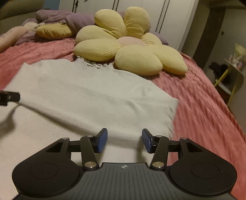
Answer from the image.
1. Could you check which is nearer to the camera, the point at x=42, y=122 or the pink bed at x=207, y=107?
point at x=42, y=122
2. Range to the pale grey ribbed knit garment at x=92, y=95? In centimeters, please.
21.8
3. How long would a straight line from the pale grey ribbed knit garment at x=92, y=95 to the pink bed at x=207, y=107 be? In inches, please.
12.6
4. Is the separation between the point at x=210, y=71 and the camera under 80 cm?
no
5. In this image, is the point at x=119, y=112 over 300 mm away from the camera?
no
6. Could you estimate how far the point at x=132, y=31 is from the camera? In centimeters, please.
49.7
